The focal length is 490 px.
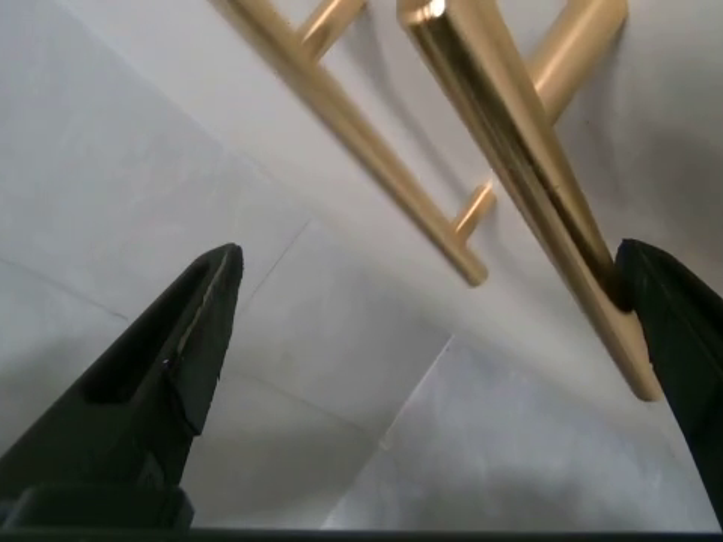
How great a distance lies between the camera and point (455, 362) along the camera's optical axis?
32.45 inches

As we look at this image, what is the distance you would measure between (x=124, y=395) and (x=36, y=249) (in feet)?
1.48

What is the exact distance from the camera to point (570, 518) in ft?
2.02

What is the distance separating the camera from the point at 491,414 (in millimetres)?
746

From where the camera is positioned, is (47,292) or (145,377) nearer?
(145,377)

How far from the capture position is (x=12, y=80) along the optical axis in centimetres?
41.1

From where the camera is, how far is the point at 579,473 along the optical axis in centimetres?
63.2

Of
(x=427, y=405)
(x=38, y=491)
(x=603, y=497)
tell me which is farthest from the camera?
(x=427, y=405)

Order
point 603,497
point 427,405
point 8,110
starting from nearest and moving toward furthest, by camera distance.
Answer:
point 8,110 < point 603,497 < point 427,405

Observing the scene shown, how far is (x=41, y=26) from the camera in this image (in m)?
0.41

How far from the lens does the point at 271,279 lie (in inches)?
23.87

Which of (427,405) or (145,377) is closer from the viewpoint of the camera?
(145,377)

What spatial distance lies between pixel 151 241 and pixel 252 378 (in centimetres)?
22.7

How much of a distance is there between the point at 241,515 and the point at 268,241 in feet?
1.46

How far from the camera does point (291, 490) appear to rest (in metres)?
0.78

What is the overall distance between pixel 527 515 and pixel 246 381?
1.376ft

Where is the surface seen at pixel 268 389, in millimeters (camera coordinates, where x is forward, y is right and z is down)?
(670, -123, 159)

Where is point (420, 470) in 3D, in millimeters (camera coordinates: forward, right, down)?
(784, 97, 321)

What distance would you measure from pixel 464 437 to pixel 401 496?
14.4 cm

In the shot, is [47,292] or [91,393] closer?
[91,393]

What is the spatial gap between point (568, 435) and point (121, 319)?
1.907ft

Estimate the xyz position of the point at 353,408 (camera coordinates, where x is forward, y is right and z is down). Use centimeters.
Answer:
(76.5, -1.1, 21.4)

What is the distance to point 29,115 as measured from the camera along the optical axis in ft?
1.39
